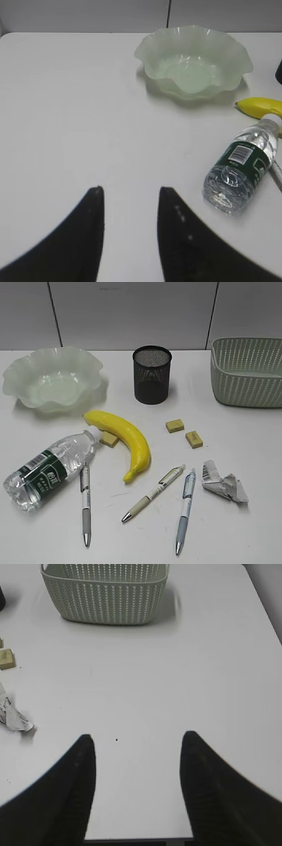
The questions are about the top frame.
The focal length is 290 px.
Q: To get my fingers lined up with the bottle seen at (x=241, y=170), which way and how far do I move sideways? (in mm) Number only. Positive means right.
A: +140
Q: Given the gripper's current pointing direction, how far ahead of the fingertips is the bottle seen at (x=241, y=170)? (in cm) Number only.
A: 21.5
